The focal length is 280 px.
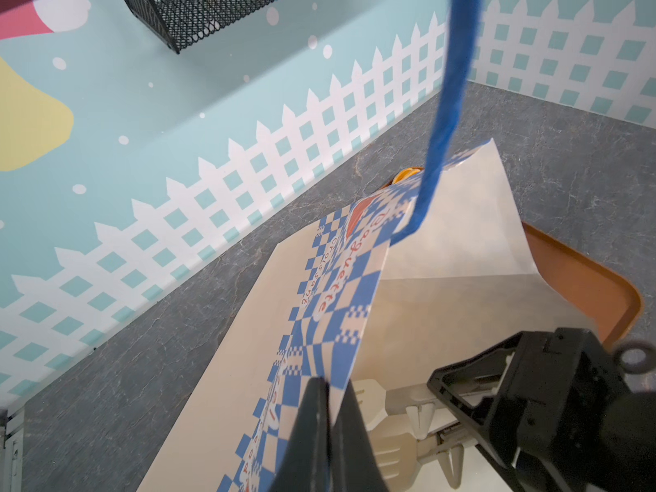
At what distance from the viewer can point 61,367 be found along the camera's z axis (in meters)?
0.503

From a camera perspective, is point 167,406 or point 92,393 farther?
point 92,393

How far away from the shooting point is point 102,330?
517 mm

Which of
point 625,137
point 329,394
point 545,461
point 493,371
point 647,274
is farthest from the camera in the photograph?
point 625,137

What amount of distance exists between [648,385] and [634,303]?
0.299ft

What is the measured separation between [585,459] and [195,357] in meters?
0.451

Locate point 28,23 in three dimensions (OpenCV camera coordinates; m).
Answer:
(-0.321, -0.222, 0.287)

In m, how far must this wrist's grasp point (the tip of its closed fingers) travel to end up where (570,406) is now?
0.110

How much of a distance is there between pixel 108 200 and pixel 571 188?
74.5 centimetres

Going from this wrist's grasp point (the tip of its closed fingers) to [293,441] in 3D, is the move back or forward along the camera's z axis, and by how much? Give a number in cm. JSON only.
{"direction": "back", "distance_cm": 2.7}

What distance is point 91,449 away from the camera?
0.389 metres

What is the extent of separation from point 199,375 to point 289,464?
0.418m

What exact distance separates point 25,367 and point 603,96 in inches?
46.48

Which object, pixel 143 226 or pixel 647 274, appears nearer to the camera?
pixel 647 274

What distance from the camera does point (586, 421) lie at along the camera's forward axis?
0.123m

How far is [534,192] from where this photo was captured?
1.542 feet

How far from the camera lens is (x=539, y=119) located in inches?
22.30

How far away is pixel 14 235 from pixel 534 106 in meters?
0.944

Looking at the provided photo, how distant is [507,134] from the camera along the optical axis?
0.561 m

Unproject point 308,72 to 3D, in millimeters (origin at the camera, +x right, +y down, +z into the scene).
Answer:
(-37, -304, 504)

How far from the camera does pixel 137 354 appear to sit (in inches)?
17.99

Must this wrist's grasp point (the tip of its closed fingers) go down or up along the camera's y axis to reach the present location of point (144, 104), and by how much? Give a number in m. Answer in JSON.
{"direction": "up", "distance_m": 0.235}

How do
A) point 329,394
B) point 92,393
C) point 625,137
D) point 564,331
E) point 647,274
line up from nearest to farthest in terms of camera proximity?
point 329,394
point 564,331
point 647,274
point 92,393
point 625,137

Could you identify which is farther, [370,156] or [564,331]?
[370,156]

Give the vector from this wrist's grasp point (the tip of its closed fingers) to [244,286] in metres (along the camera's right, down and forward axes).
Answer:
(-0.148, 0.018, 0.394)

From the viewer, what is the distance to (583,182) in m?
0.460

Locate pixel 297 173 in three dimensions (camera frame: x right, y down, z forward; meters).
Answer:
(-0.069, -0.153, 0.610)
